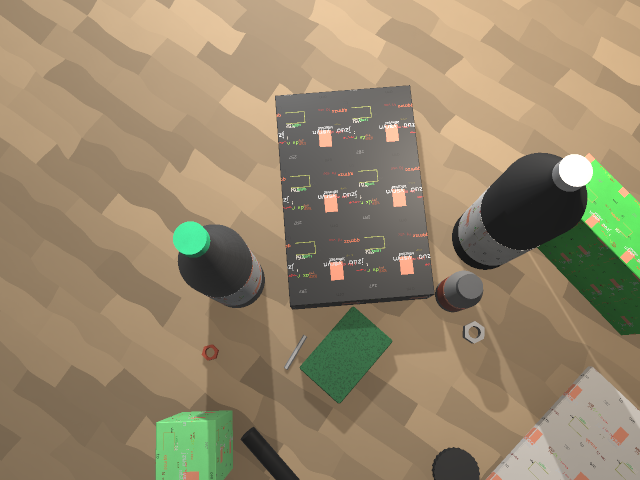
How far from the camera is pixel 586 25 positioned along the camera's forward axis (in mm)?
898

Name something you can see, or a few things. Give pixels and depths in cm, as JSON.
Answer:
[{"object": "sponge", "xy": [346, 354], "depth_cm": 77.7}, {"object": "nut", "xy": [478, 328], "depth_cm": 80.3}]

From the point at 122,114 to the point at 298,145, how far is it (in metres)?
0.274

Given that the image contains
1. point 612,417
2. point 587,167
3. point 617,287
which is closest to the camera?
point 587,167

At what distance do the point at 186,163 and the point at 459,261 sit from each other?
409 millimetres

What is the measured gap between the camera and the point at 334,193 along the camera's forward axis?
79.0 cm

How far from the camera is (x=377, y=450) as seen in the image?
0.783m

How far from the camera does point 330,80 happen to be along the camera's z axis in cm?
88.3

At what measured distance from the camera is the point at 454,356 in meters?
0.806

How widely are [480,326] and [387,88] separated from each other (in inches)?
13.54

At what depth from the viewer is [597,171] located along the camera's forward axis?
691mm

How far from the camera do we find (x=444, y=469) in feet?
2.504

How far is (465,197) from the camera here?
2.782ft

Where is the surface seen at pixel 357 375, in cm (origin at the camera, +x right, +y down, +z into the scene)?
(4.8, 17.4, 77.2)

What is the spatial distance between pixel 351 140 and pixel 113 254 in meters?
0.364

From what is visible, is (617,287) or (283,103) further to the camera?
(283,103)

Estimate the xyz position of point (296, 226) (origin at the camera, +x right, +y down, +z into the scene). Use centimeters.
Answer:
(-3.1, -1.8, 78.2)

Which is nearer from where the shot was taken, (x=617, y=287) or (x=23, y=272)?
(x=617, y=287)
